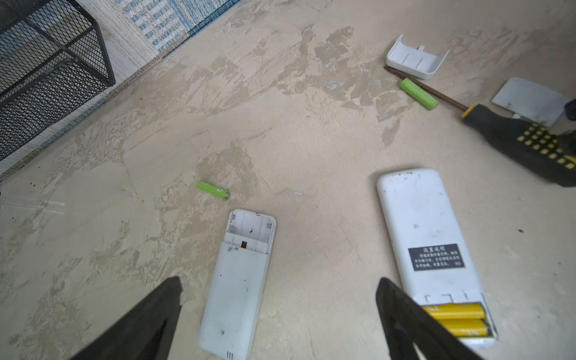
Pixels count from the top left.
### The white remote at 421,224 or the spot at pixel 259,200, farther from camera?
The spot at pixel 259,200, it's more distant.

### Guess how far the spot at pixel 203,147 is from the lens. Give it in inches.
11.1 in.

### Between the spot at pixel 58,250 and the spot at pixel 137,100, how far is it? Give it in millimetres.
Straight line: 244 mm.

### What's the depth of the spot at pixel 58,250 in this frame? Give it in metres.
0.295 m, roughly.

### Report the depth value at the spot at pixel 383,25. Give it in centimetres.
I'd estimate 26.7 cm.

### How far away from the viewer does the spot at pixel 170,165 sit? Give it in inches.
11.3 in or so.

